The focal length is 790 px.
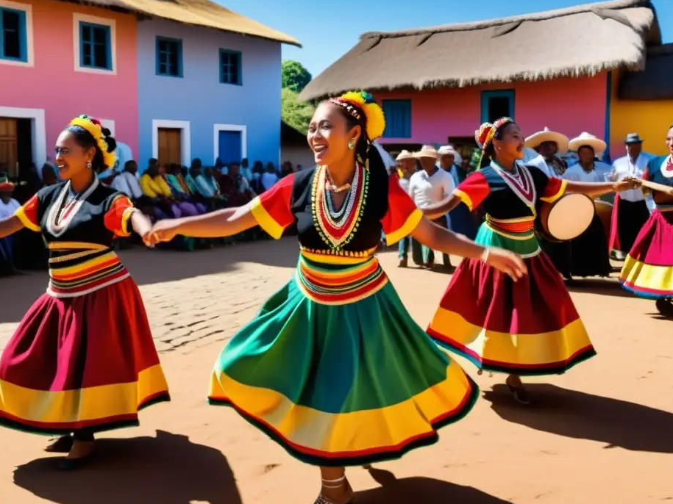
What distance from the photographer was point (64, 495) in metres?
3.92

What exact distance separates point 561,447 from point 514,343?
833 millimetres

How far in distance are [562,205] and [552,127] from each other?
17.0 m

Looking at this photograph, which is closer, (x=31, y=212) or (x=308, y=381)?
(x=308, y=381)

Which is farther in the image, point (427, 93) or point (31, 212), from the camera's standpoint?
point (427, 93)

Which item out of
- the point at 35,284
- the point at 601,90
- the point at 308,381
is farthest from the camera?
the point at 601,90

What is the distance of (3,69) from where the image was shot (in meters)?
16.3

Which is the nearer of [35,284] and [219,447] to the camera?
[219,447]

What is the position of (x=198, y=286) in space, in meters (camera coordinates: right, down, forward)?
(-1.83, 0.45, 10.45)

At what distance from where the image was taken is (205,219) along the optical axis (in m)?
3.80

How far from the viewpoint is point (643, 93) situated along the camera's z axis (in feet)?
68.5

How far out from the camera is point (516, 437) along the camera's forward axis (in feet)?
15.5

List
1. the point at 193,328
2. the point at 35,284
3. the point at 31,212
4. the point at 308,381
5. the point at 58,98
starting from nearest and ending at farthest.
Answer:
the point at 308,381, the point at 31,212, the point at 193,328, the point at 35,284, the point at 58,98

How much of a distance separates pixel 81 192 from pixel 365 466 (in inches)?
86.3

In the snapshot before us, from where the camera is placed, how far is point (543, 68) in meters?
21.2

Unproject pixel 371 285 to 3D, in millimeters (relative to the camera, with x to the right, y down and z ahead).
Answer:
(161, 156, 3675)

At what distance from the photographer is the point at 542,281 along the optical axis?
5.38m

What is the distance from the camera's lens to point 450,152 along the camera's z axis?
43.1 feet

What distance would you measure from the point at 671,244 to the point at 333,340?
18.3 feet

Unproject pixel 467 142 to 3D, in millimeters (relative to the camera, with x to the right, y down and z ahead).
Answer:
(3916, -3267, 23520)

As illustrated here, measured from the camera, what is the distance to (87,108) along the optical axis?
18.2 meters

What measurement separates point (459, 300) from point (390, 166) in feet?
37.6

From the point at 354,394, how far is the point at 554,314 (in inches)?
91.4
